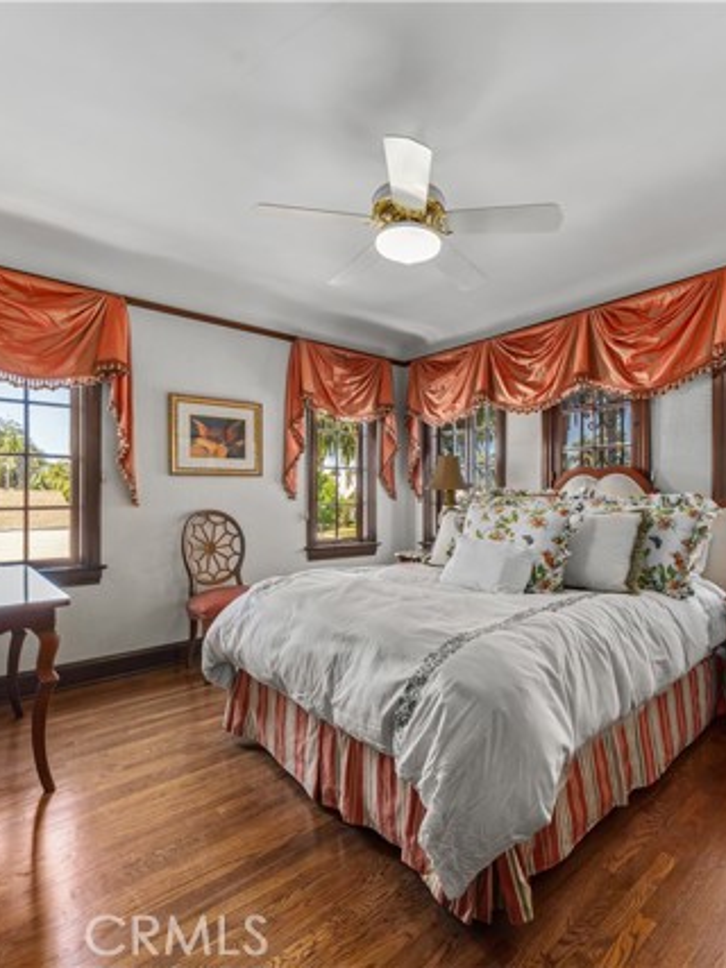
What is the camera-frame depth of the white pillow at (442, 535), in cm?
350.8
